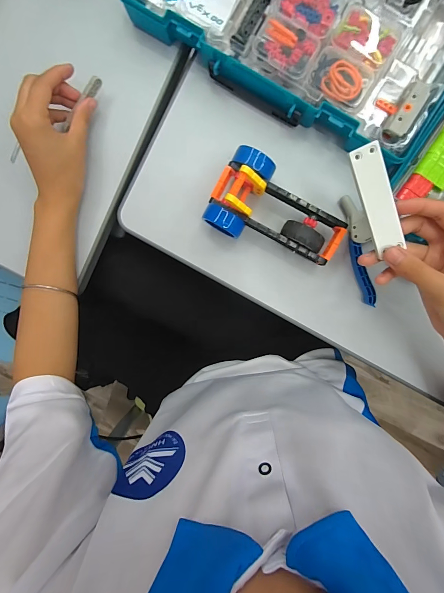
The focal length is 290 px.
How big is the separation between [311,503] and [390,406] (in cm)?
98.7

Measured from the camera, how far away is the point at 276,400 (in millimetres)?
319

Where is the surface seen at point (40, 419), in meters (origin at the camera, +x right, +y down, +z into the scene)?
(-0.190, 0.128, 0.306)

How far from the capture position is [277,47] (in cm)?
31.5

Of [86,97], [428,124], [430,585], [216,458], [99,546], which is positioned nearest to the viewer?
[430,585]

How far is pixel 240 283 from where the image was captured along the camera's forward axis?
14.92 inches

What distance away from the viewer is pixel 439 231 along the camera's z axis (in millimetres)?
273

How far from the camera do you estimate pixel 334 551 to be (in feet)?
0.535

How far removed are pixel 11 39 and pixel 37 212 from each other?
23.4 centimetres

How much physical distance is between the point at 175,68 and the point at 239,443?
0.428 metres

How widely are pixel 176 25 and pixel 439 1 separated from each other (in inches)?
11.53

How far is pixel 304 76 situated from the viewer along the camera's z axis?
317 mm

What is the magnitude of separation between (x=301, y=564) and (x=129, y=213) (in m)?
0.372

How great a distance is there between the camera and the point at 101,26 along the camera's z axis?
14.27 inches

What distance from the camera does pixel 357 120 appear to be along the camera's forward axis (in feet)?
1.009

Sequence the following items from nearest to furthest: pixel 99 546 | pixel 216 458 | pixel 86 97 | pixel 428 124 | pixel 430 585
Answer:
pixel 430 585, pixel 99 546, pixel 216 458, pixel 428 124, pixel 86 97

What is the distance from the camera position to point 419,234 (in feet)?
0.936

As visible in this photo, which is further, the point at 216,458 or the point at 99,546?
the point at 216,458

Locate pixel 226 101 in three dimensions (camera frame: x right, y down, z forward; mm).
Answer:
(5, -236, 356)

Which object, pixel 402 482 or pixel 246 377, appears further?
pixel 246 377

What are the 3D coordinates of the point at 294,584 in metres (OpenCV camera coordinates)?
(0.041, 0.163, 0.166)

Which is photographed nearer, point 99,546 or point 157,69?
point 99,546

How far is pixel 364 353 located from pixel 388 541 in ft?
0.700
